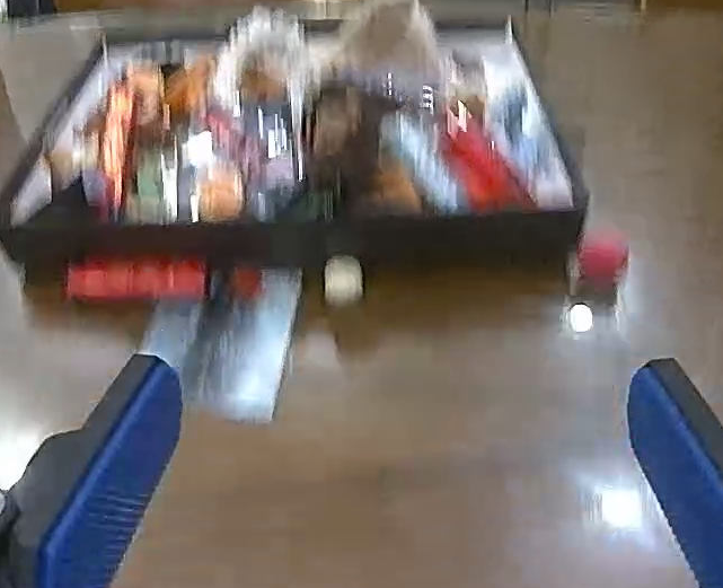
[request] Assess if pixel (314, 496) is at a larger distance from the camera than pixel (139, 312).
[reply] no
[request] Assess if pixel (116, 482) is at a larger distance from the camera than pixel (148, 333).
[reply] no
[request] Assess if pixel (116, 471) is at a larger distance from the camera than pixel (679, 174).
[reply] no
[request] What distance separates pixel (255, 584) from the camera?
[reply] about 0.248 m
